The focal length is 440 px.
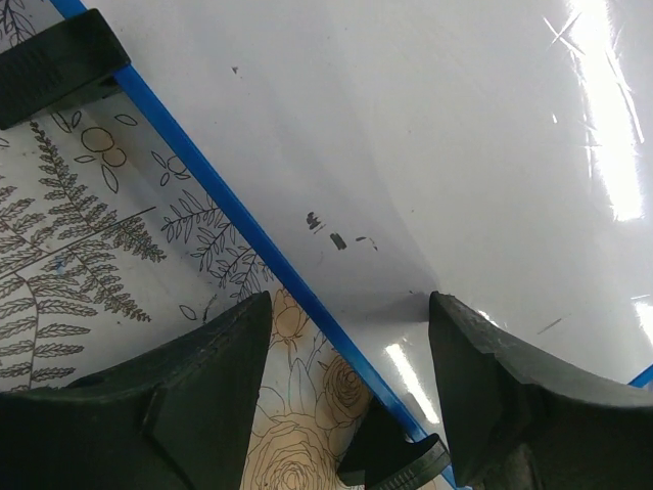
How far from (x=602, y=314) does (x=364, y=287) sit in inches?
3.88

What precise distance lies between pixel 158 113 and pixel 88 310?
0.184ft

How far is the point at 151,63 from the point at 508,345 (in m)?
0.116

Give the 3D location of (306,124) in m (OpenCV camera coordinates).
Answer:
(-0.006, -0.036, 0.133)

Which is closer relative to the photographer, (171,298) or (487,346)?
(487,346)

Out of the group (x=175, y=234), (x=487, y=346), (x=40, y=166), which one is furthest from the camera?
(x=175, y=234)

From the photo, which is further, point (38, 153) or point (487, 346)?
point (38, 153)

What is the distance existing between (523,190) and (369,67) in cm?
6.9

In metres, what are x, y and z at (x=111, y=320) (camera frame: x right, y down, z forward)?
(-0.058, 0.021, 0.122)

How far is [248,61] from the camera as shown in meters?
0.126

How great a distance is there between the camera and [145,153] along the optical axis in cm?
14.0

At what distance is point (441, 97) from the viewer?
138 millimetres

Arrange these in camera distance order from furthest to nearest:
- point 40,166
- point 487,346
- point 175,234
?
point 175,234, point 40,166, point 487,346

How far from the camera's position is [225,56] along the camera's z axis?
0.124 meters

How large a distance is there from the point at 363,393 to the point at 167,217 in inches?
4.03

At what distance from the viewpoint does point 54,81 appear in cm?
10.7

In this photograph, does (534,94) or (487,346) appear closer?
(487,346)

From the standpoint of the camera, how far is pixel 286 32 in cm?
12.5

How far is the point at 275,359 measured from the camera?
0.154 metres

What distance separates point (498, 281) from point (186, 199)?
112 millimetres

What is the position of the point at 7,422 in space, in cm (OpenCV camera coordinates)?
(-3.1, 1.7, 4.4)

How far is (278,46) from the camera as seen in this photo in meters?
0.126

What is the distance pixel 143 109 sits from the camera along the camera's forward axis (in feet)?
0.396
